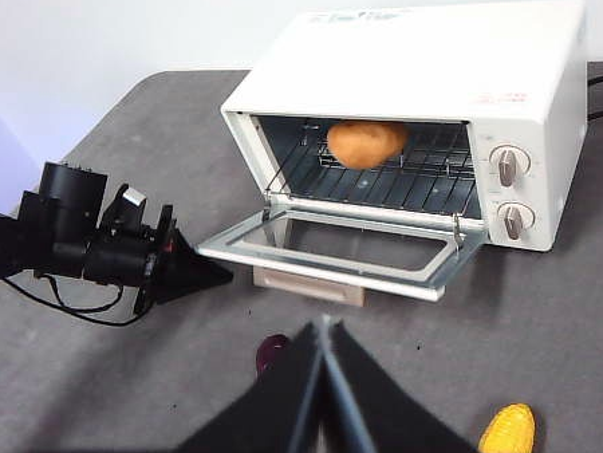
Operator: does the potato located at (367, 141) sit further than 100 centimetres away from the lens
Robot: No
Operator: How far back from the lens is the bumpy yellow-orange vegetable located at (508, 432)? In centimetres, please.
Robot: ~50.3 centimetres
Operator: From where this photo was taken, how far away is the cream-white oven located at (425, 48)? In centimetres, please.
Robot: ~64.0 centimetres
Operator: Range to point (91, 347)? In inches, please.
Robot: ~30.5 inches
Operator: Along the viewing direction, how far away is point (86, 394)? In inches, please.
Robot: ~28.6 inches
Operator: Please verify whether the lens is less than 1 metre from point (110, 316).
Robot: Yes
